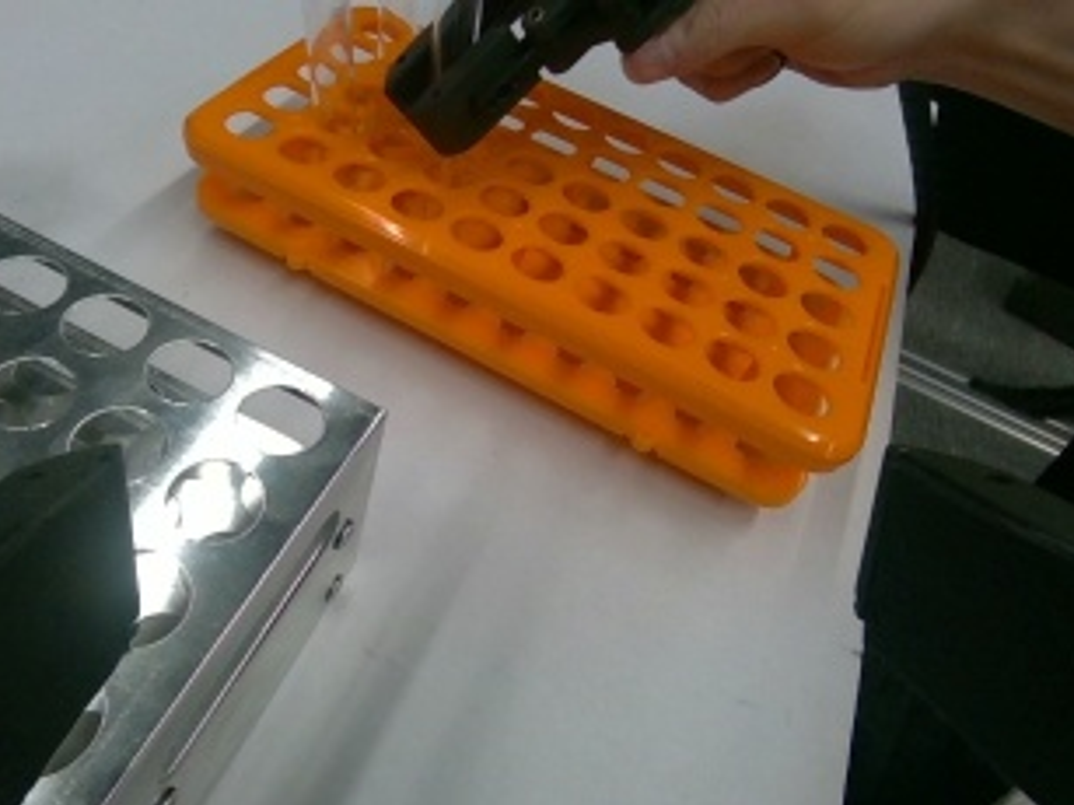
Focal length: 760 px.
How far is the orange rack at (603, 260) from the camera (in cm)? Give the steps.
Actual size ≈ 24.2 cm
Edge pixels: (230, 86), (873, 396)
Size in the image = √((873 - 230)² + (396 - 86)²) = 714 px
Distance = focal length · actual size / size in the image = 760 · 24.2 / 714 = 25.8 cm
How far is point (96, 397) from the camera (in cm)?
15.9
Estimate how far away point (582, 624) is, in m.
0.227
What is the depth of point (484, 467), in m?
0.254
